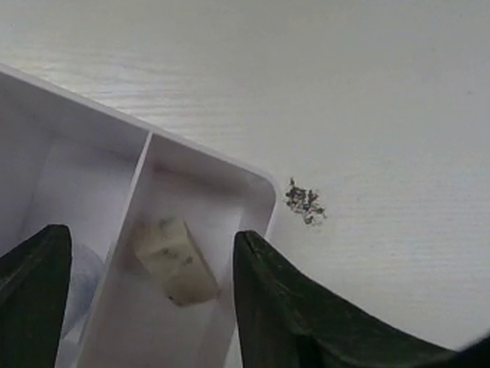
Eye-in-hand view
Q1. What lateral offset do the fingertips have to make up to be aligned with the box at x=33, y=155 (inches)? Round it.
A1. Roughly 2 in left for the box at x=33, y=155.

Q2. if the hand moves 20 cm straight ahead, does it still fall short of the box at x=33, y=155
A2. No

